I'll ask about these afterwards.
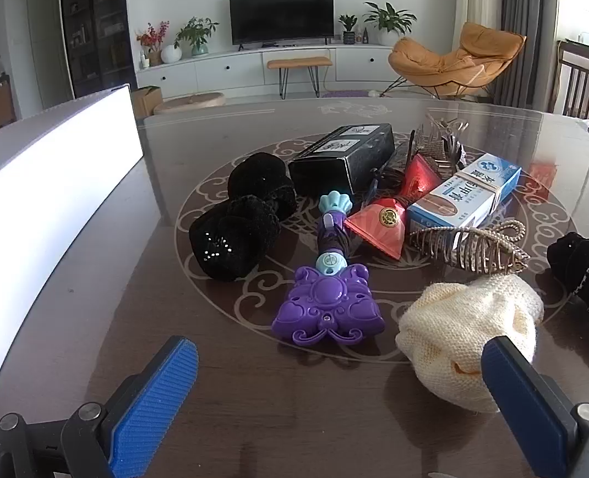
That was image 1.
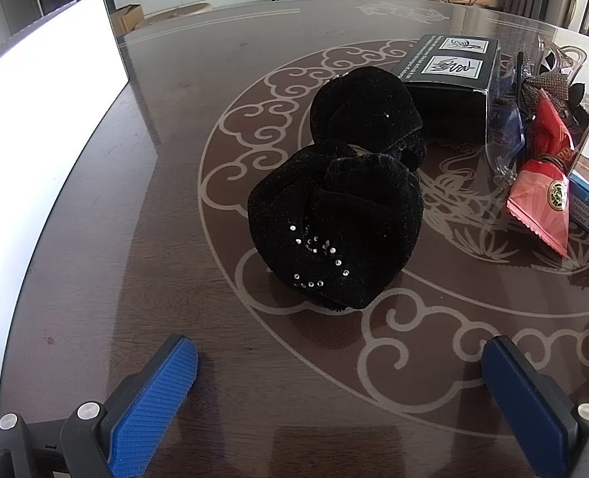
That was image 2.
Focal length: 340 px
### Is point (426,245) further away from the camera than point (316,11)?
no

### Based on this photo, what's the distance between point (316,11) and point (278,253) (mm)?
373 millimetres

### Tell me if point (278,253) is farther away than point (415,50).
no

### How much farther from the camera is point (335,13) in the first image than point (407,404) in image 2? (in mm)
2288 millimetres

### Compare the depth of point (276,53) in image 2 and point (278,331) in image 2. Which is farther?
point (276,53) in image 2

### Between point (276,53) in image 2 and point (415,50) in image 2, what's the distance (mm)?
135 millimetres

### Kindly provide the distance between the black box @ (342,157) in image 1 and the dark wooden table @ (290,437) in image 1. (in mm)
196 millimetres

